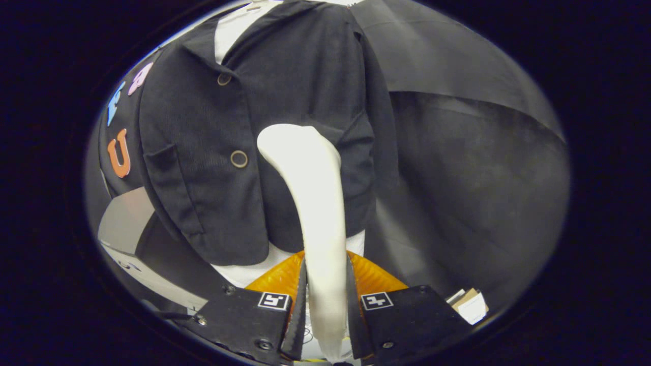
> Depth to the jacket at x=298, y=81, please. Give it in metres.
Approximately 0.161 m.
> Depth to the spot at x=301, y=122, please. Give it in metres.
Approximately 0.191 m.
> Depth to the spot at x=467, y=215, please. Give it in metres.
Approximately 0.363 m.
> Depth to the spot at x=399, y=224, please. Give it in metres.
Approximately 0.716 m.
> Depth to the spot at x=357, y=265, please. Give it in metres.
Approximately 0.105 m.
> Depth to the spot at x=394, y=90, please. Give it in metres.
Approximately 0.374 m.
